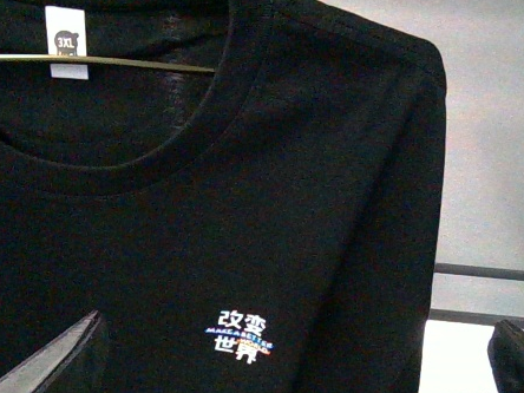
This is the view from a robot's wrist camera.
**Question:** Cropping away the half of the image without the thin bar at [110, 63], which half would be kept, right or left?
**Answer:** left

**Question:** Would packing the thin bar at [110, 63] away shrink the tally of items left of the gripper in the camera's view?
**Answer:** yes

